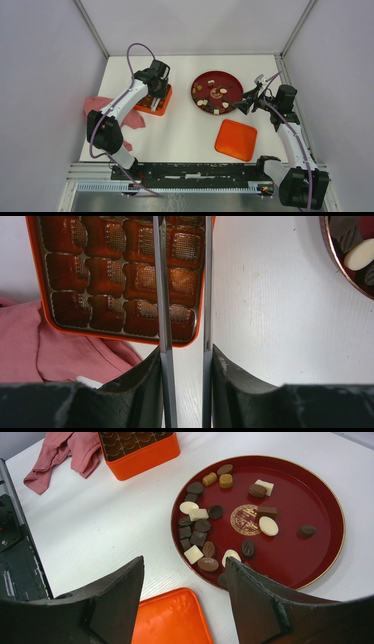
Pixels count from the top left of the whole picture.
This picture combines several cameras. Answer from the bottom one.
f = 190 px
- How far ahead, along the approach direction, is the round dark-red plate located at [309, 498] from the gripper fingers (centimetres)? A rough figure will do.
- About 21 centimetres along the axis.
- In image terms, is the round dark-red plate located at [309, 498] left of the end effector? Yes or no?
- No
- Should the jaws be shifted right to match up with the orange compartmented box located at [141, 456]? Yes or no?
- No
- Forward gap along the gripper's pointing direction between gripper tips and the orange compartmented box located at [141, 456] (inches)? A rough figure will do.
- The orange compartmented box located at [141, 456] is 14 inches ahead.
